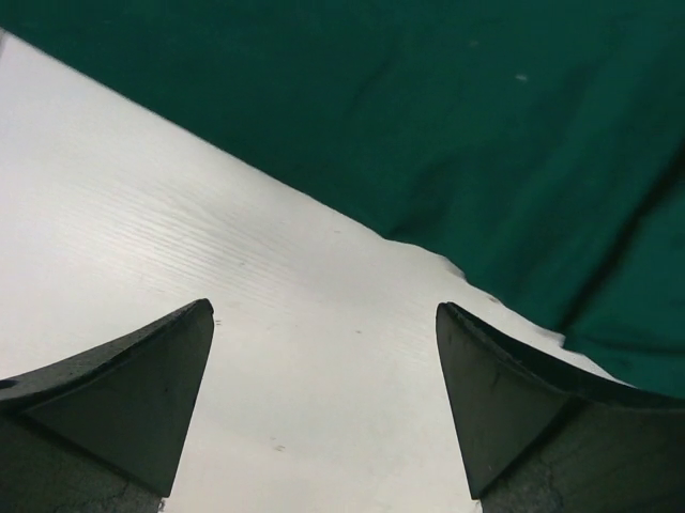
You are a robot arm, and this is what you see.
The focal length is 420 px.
The cloth near (482,128) has a depth from the camera of 12.1 inches.
Between the point at (663,385) and the point at (313,22), the one that lies farther from the camera is the point at (663,385).
The estimated distance from the cloth near (482,128) to the point at (442,280) is 4.9 inches.
The point at (409,155) is at a depth of 12.0 inches.
The camera's distance to the point at (632,319) comes out to 13.8 inches.
